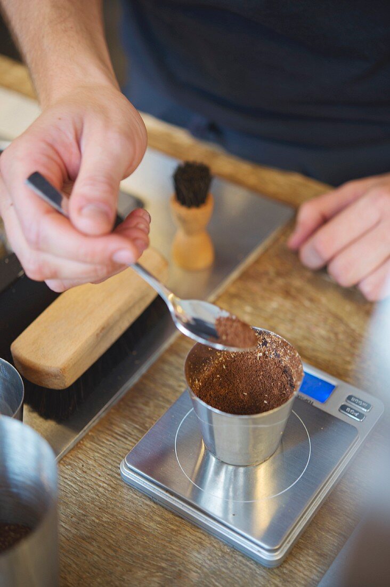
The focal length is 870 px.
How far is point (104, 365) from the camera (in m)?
0.507
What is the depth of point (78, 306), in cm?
50.1
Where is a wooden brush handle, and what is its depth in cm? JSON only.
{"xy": [83, 325], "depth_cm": 49.0}
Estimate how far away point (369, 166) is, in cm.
67.5
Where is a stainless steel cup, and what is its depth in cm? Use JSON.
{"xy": [242, 428], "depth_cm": 40.2}
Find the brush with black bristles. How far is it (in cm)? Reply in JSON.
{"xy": [192, 216], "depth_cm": 53.4}
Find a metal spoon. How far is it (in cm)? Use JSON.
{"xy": [179, 309], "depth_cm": 43.1}
